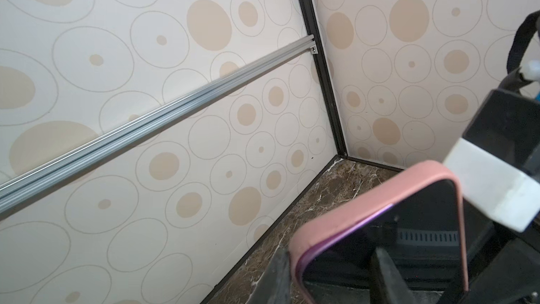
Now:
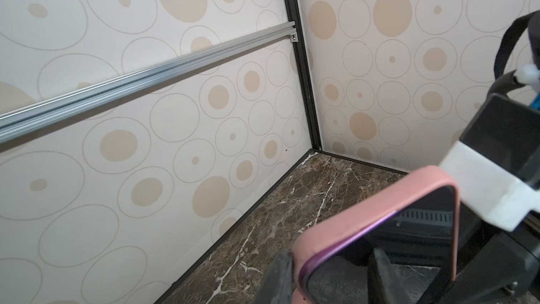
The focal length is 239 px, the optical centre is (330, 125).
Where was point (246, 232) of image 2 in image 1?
[277, 239]
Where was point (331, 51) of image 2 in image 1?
[350, 60]
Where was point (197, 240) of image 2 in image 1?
[235, 246]
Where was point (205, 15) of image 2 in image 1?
[230, 41]
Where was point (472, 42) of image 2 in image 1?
[495, 42]
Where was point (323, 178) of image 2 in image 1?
[348, 184]
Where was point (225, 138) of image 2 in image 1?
[254, 152]
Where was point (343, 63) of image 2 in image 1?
[363, 71]
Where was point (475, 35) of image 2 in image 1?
[498, 34]
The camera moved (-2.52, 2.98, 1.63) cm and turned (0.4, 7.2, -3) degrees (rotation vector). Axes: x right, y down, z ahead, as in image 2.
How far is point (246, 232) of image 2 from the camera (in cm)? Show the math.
In image 1: (277, 239)
Lens distortion: small, but non-square pixels can throw off triangulation
Depth ≈ 64.7 cm
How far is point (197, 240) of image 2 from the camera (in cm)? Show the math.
In image 1: (235, 246)
Lens distortion: small, but non-square pixels can throw off triangulation
Depth ≈ 62.6 cm
